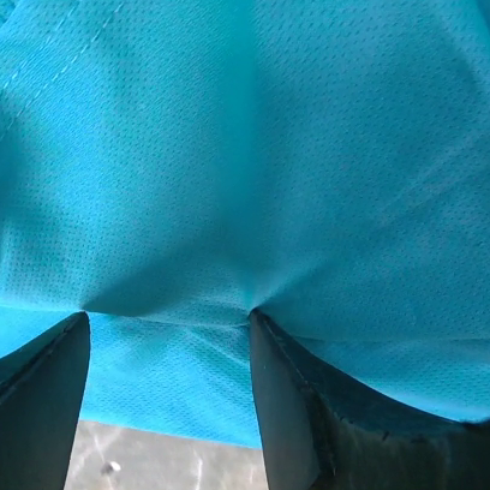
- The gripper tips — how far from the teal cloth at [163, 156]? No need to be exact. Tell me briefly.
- Something like 6cm.
